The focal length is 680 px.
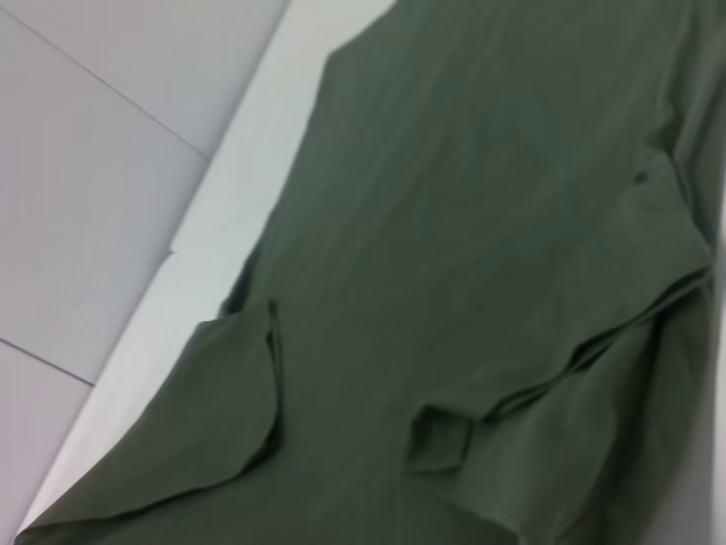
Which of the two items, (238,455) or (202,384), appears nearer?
(238,455)

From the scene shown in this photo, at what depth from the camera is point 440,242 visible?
0.454 m

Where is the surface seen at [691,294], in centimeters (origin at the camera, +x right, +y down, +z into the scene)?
(13.4, 0.9, 28.8)

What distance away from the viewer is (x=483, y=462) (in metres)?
0.320

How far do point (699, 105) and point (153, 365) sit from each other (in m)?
0.633

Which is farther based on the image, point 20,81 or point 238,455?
point 20,81

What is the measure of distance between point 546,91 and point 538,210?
0.358 ft

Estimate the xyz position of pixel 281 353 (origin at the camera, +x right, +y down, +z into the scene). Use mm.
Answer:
(-69, 63, 542)

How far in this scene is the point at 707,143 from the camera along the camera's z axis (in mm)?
326

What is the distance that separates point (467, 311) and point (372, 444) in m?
0.093

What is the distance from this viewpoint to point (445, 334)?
0.398 m

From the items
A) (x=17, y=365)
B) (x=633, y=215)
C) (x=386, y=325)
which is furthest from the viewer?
(x=17, y=365)

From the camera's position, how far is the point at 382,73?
0.724m

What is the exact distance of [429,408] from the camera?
0.369 m

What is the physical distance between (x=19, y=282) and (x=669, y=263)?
83.4cm

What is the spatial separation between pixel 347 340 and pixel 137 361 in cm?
45.8

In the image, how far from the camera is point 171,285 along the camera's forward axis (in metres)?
0.910

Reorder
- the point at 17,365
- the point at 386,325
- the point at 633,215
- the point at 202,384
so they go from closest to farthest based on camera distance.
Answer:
the point at 633,215, the point at 386,325, the point at 202,384, the point at 17,365

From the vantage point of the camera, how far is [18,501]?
847 millimetres

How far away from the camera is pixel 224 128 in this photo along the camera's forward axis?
45.56 inches

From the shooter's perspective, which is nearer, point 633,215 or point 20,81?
point 633,215

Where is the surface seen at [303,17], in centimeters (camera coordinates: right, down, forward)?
(-11.2, -43.1, 116.3)

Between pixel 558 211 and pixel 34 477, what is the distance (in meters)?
0.767
